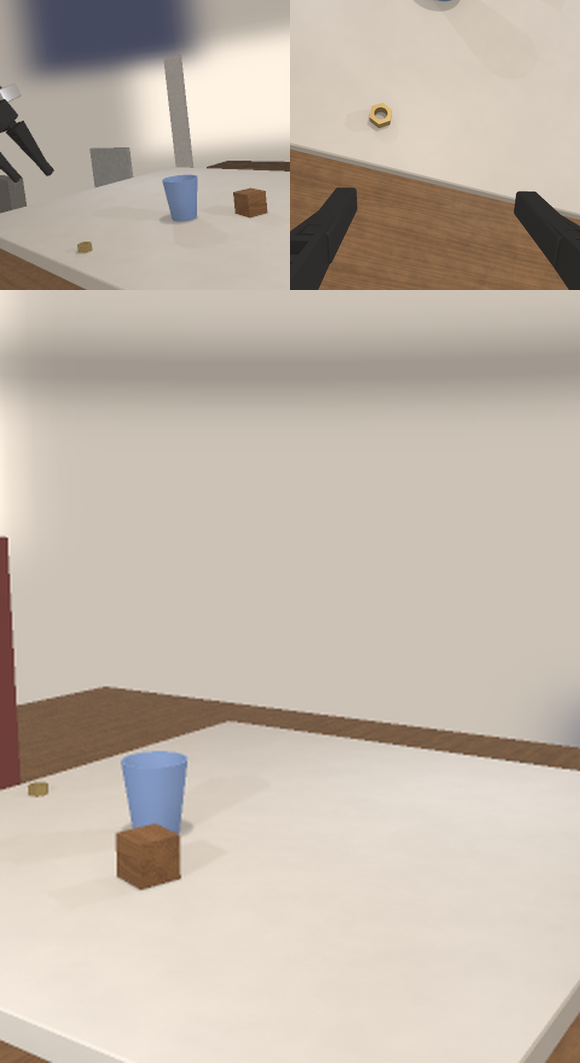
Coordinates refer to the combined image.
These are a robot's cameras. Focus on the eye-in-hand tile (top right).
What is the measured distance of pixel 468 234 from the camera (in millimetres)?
1219

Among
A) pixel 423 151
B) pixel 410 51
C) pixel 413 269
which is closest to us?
pixel 423 151

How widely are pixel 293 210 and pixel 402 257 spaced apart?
1.782 ft

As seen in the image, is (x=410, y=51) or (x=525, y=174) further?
(x=410, y=51)

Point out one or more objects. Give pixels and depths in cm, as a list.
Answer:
- nut (380,109): 30.3 cm

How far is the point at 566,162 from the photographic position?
1.124 ft

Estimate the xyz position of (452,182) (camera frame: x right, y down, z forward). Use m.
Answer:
(0.022, 0.045, 0.301)

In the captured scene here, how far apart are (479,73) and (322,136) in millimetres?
234

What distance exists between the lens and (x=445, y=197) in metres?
1.25

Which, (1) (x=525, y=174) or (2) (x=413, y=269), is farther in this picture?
(2) (x=413, y=269)

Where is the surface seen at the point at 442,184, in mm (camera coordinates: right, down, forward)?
(9, 51, 314)

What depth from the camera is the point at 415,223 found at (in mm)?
1181

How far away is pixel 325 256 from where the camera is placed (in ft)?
0.26

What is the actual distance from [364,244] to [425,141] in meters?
0.97

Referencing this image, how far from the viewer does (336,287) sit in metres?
1.03

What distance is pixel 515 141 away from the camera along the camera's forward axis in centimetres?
33.6

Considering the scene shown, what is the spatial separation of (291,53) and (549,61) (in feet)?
1.24

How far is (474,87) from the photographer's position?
350mm
